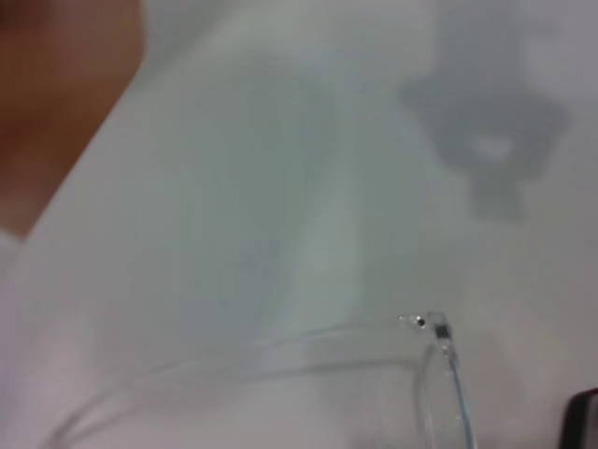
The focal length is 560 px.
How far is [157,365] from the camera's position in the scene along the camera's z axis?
23.0 centimetres

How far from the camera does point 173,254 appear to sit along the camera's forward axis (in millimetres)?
245

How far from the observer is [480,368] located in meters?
0.26

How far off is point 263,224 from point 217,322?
0.160ft

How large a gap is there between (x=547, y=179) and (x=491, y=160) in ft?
0.10

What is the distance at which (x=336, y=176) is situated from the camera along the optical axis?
0.899 ft

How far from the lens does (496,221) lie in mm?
284

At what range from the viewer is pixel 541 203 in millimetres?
292

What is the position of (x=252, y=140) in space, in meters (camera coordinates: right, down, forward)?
(-0.025, -0.041, 0.271)

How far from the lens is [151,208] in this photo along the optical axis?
0.821ft

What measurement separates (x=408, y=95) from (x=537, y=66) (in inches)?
3.28

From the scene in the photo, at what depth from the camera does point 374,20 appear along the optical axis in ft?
1.01

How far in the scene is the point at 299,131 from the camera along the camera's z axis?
278 millimetres

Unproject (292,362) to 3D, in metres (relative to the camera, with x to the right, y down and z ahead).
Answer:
(-0.005, 0.058, 0.241)

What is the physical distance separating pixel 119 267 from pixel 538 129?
8.86 inches

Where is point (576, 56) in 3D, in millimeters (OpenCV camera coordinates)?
(157, -98, 331)

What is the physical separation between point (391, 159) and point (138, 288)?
0.444 ft

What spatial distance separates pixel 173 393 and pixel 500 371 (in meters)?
0.14
